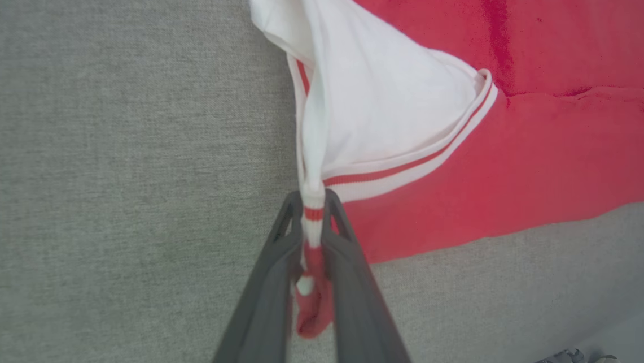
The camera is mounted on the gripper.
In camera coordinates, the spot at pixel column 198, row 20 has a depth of 15 cm.
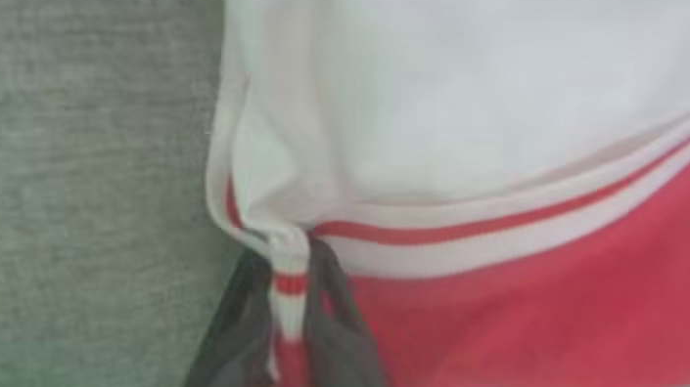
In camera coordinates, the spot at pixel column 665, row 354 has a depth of 13 cm.
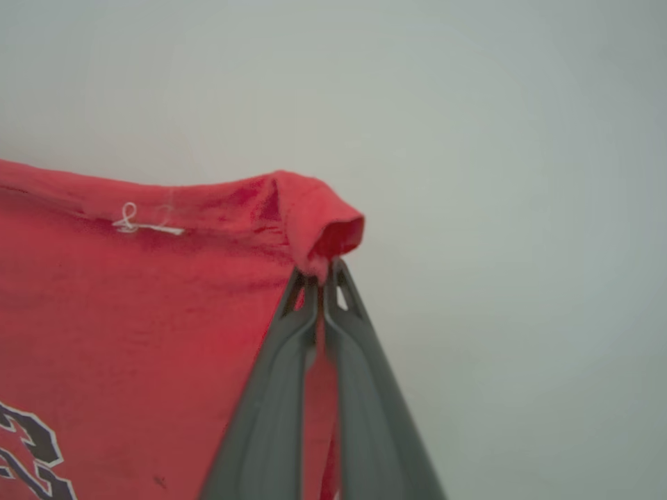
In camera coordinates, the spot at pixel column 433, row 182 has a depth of 25 cm.
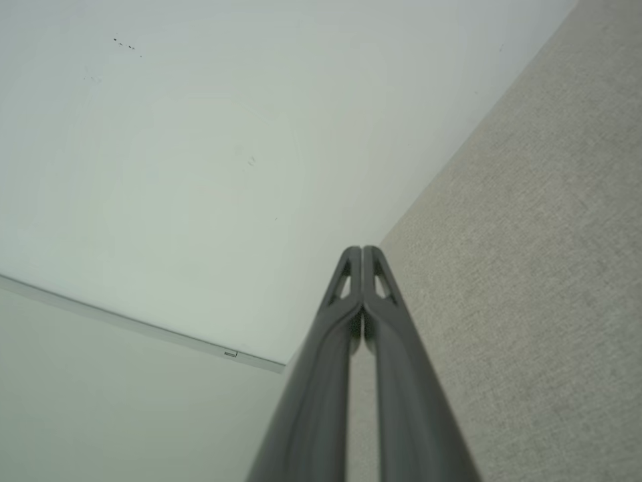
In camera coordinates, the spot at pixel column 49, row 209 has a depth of 81 cm.
